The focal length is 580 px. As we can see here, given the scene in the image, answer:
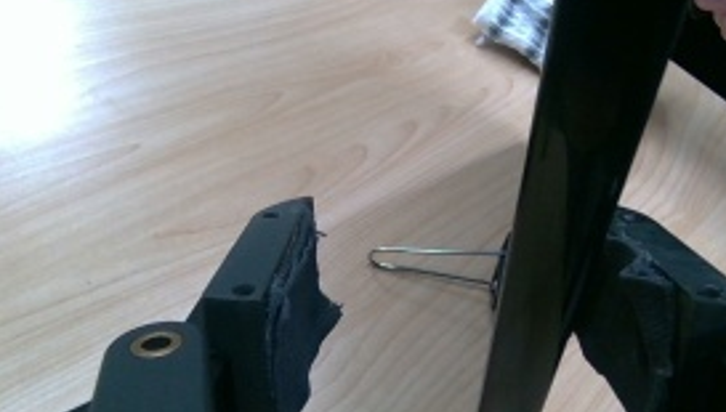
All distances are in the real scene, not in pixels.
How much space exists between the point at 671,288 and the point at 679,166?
0.43 meters

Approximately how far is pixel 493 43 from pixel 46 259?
1.236 ft

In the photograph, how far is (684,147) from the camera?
1.536 ft

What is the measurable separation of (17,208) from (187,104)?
0.11 meters

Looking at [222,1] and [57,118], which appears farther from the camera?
[222,1]

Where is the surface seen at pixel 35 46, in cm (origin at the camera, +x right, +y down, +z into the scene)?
(-18.9, -9.2, 34.6)

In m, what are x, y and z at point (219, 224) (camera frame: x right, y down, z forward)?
(-0.073, 0.010, 0.298)

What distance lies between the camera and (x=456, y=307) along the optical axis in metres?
0.30

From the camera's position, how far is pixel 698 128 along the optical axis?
493 mm

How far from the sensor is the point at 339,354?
267 mm

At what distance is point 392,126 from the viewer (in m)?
0.39

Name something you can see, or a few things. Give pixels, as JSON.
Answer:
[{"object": "bent wire stand", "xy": [437, 267]}]

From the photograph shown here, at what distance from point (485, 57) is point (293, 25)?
0.513 feet

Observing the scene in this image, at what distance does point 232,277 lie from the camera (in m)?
0.08

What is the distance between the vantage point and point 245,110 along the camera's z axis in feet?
1.18

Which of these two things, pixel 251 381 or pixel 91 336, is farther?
pixel 91 336

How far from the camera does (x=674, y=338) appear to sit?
0.07m

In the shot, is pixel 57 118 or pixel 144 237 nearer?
pixel 144 237
